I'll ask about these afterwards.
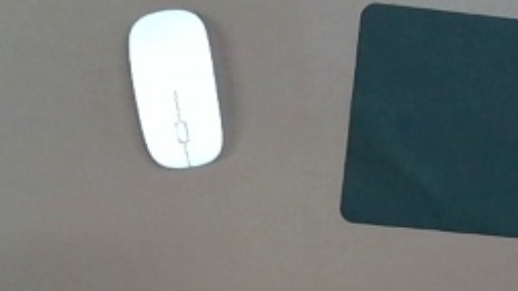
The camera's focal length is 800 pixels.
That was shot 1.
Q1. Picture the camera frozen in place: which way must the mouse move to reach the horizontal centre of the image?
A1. Right

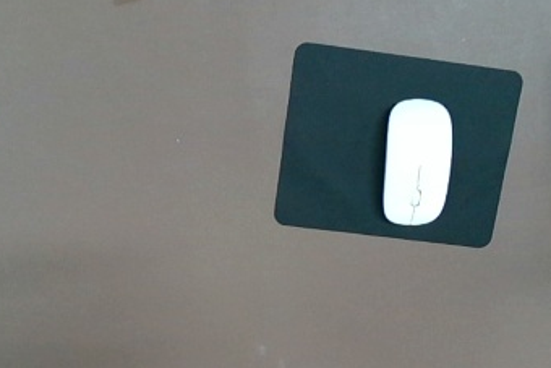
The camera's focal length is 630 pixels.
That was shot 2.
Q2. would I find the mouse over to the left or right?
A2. Right

